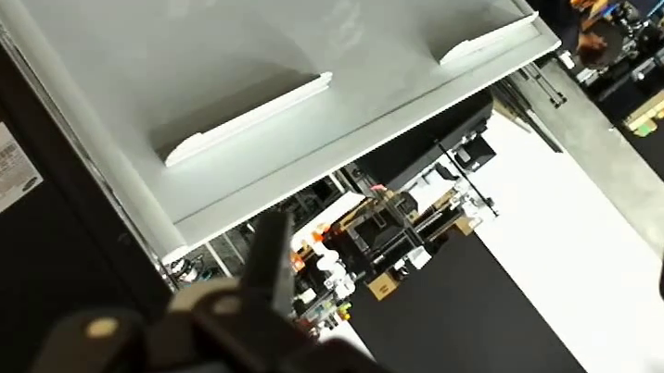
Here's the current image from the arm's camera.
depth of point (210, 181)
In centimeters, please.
107.2 cm

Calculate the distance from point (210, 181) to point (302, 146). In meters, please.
0.187 m

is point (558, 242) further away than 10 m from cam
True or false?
false

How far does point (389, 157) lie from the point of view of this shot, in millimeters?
5013 mm

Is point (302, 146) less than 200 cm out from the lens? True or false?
true

